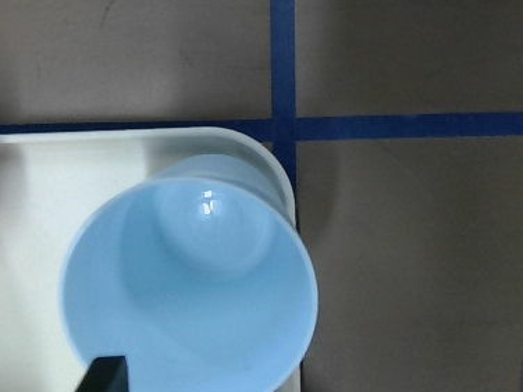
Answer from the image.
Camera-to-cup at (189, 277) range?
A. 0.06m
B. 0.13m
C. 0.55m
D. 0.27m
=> D. 0.27m
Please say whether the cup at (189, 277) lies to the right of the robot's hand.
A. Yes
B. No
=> B. No
